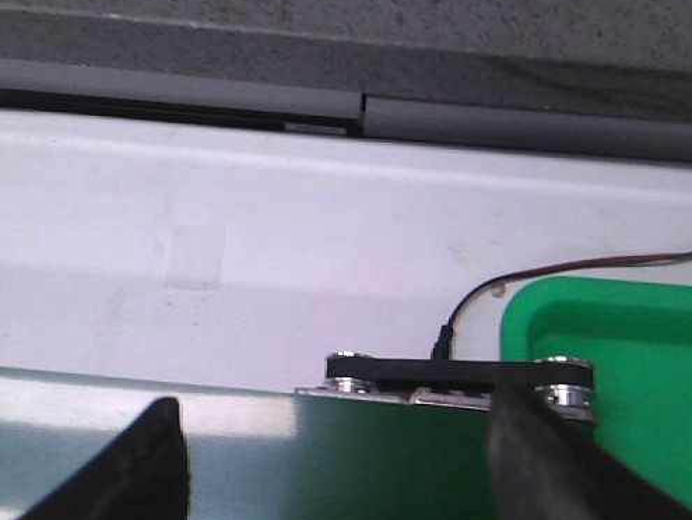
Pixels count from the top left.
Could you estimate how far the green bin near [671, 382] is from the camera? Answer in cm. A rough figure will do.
37
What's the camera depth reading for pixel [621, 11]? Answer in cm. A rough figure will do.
35
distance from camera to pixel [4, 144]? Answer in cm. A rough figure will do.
41
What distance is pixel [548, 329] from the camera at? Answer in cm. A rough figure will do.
36
